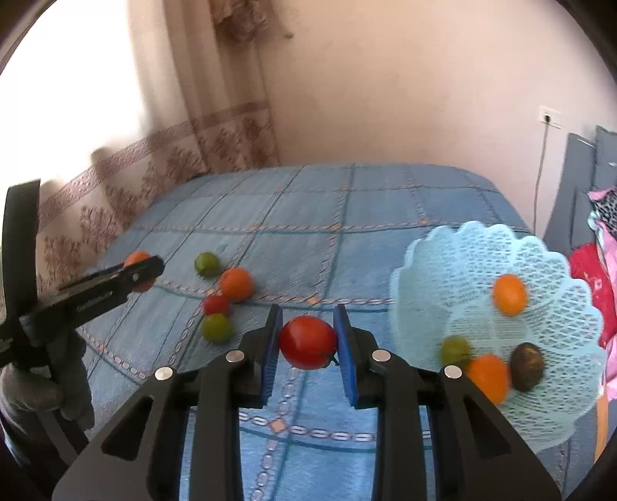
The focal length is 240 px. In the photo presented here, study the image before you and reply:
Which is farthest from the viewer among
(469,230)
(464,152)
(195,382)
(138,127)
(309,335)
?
(464,152)

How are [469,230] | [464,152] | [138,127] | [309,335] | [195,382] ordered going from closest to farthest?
[195,382] < [309,335] < [469,230] < [138,127] < [464,152]

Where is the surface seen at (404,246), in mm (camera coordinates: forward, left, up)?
(273, -121, 8)

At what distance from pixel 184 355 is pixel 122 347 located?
102mm

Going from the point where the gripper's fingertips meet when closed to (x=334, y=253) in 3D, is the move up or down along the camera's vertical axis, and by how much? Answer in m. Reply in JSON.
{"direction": "up", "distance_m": 0.037}

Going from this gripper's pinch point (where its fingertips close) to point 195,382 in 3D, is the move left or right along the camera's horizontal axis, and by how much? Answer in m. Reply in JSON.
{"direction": "left", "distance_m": 0.038}

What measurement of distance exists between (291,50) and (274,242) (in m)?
1.080

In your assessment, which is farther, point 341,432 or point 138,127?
point 138,127

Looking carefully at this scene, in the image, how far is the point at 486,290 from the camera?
0.187m

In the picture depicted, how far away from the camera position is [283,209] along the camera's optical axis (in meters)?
0.393

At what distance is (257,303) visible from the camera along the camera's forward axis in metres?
0.250

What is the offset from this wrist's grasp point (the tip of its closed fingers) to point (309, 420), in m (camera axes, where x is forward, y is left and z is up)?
(0.018, -0.002, -0.090)

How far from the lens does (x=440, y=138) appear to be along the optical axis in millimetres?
906

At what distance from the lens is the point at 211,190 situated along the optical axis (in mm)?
510

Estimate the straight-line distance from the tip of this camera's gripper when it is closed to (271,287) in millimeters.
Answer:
140

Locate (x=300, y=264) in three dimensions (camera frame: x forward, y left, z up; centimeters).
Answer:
(28.5, 0.6, -1.4)

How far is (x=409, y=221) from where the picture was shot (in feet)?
1.015

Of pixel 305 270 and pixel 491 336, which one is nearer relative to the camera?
pixel 491 336

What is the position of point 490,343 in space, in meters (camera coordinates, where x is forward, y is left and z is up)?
(0.147, -0.159, -0.078)

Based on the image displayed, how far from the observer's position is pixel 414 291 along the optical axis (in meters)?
0.178

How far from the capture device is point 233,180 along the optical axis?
55.0 cm

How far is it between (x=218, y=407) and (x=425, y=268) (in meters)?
0.198

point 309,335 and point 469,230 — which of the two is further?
point 469,230

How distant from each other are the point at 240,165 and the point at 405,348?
0.913 metres

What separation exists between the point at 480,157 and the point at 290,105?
0.993 m

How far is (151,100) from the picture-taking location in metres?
0.491

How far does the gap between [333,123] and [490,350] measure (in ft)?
3.746
